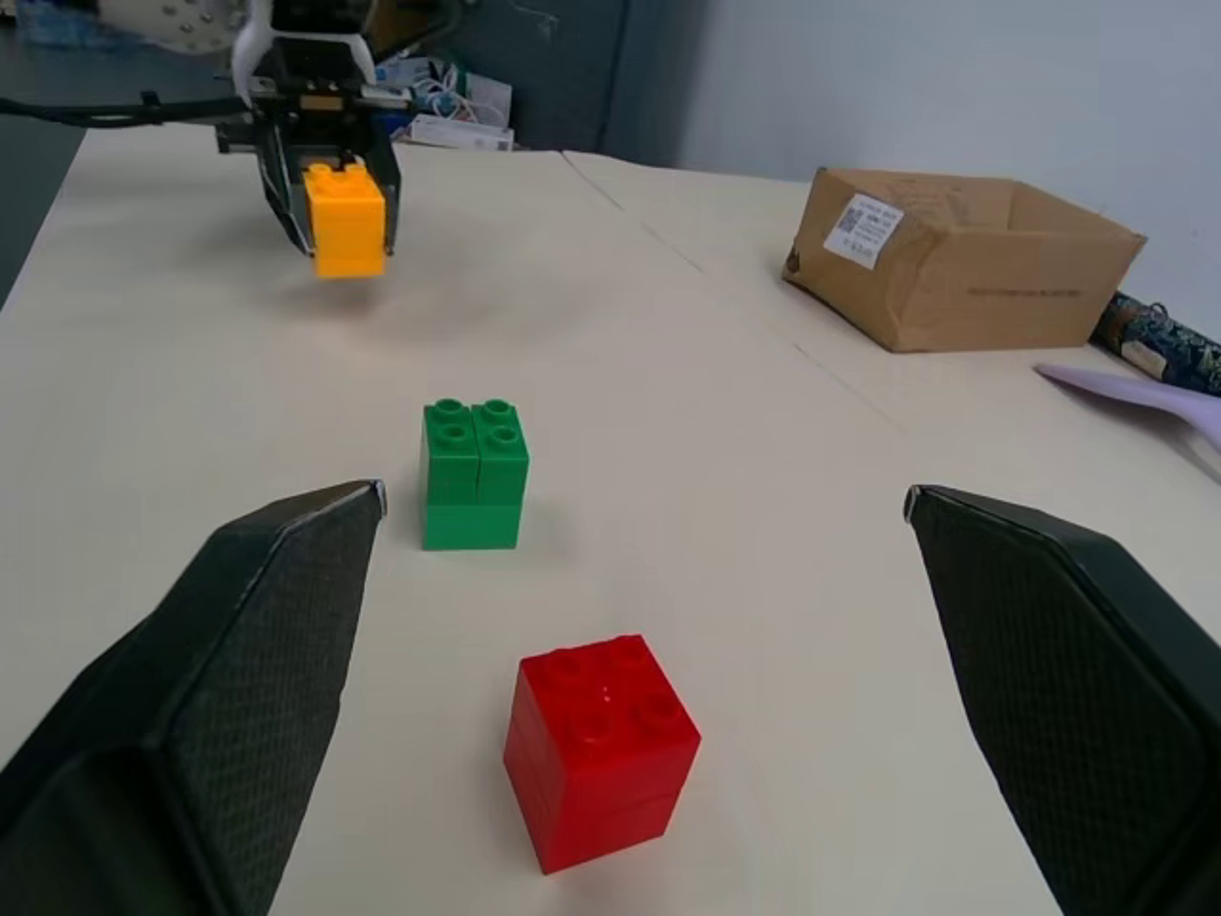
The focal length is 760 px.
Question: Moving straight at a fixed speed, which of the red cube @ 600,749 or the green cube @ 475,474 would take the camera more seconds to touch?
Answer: the green cube

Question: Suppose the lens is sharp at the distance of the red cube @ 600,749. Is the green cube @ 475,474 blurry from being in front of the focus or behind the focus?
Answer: behind the focus

